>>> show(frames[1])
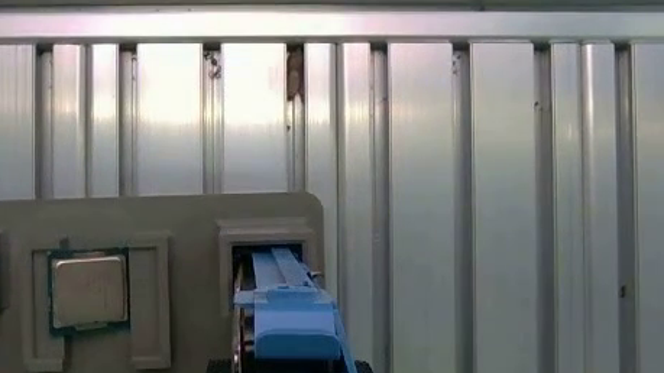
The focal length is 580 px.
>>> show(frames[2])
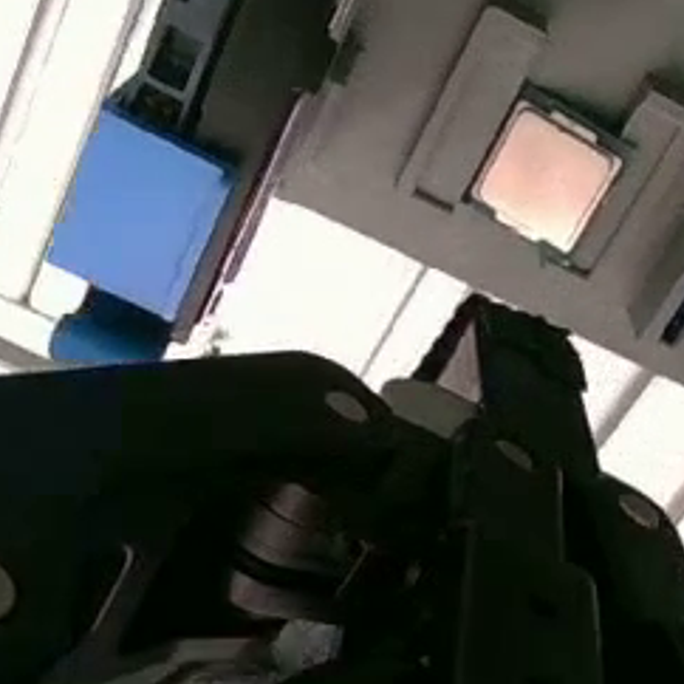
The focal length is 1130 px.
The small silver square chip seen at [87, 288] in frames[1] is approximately 1.3 inches in width.
